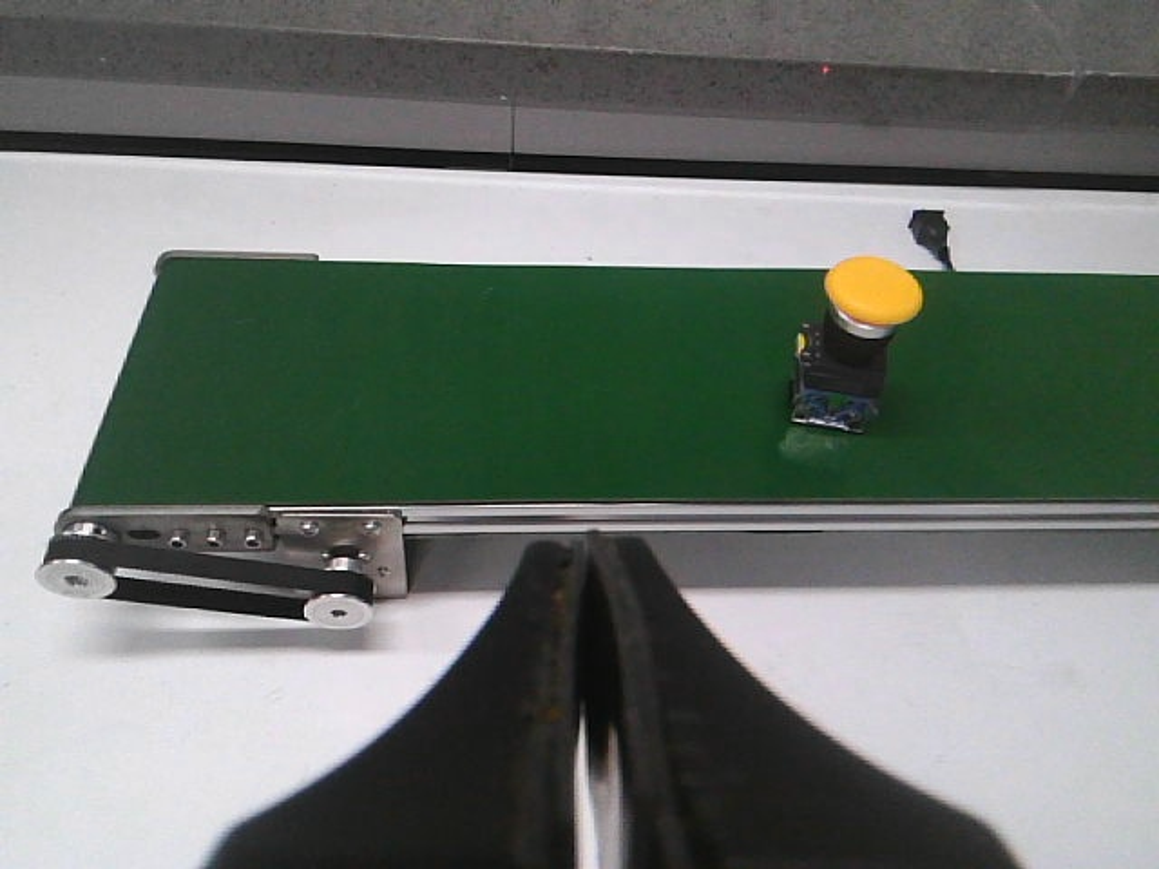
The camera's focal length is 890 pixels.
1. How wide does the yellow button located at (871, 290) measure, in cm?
Around 3.9 cm.
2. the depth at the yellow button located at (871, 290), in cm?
Around 36.2 cm.
